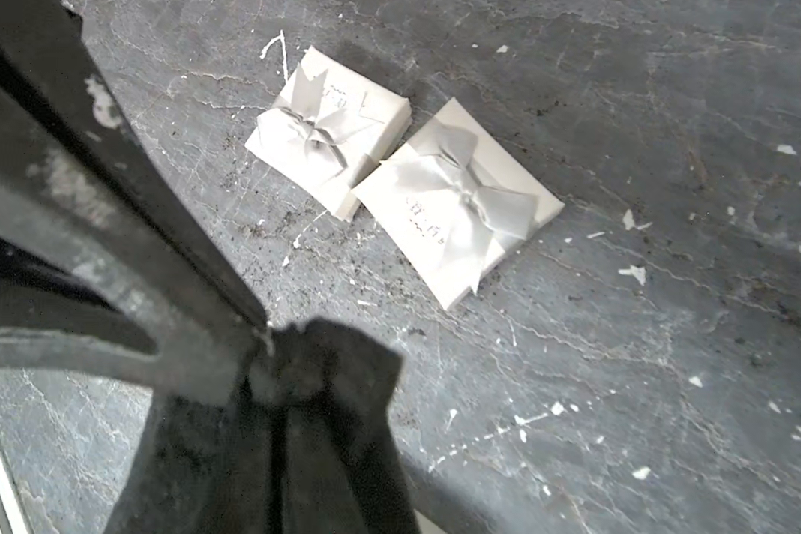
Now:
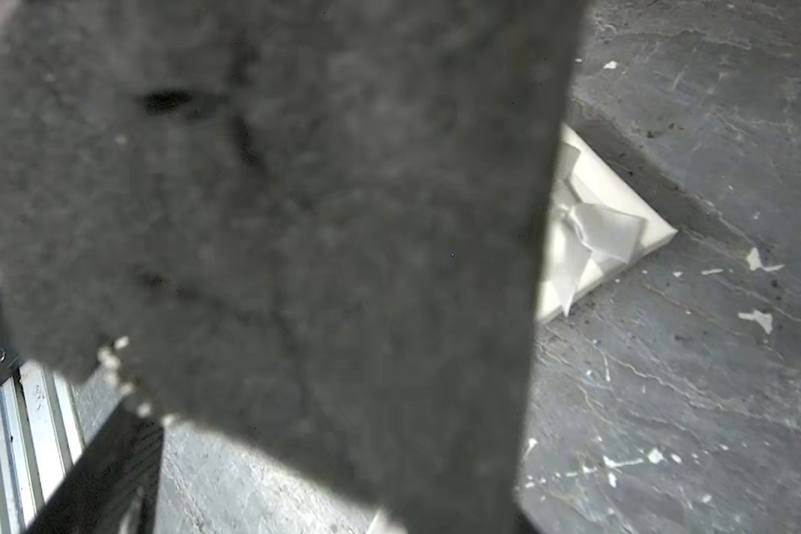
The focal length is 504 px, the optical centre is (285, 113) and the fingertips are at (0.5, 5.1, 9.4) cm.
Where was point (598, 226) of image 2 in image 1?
[498, 207]
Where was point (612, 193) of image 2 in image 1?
[508, 175]
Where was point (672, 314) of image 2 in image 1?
[565, 278]
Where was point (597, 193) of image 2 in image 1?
[495, 175]
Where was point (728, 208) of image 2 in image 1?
[606, 176]
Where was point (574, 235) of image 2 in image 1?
[478, 218]
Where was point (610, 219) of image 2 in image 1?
[508, 199]
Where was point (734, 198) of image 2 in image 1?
[611, 166]
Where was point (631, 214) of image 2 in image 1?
[525, 193]
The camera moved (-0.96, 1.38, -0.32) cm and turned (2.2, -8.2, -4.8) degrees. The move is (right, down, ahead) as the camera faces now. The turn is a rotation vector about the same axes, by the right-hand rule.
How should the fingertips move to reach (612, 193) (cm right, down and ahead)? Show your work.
Match in image 1: (508, 175)
Lens distortion: small
Corrected for the turn = (508, 175) rotated by (-2.2, 8.2, 4.8) degrees = (595, 224)
Parallax in y = 224 - 193 = 31 px
Pixels from centre = 224 - 113 = 111 px
Depth = (focal length * move down - pixels from centre * move ahead) / parallax = (504 * 1.38 - 111 * (-0.32)) / 31 = (695.52 - (-35.52)) / 31 = 731.04 / 31 = 23.6 cm
Right of the camera: about 15.4 cm
Down from the camera: about 3.5 cm
Offset = (right, down, depth) - fingertips = (15.4, 3.5, 23.6) - (0.5, 5.1, 9.4) = (14.9, -1.6, 14.2) cm
Would closing now pinch that exact spot? no
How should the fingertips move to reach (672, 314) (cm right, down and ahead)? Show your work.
Match in image 1: (565, 278)
Lens distortion: small
Corrected for the turn = (565, 278) rotated by (-2.2, 8.2, 4.8) degrees = (656, 346)
Parallax in y = 346 - 314 = 32 px
Pixels from centre = 346 - 113 = 233 px
Depth = (focal length * move down - pixels from centre * move ahead) / parallax = (504 * 1.38 - 233 * (-0.32)) / 32 = (695.52 - (-74.56)) / 32 = 770.08 / 32 = 24.1 cm
Right of the camera: about 18.6 cm
Down from the camera: about 9.0 cm
Offset = (right, down, depth) - fingertips = (18.6, 9.0, 24.1) - (0.5, 5.1, 9.4) = (18.1, 3.9, 14.7) cm
Would closing now pinch that exact spot? no
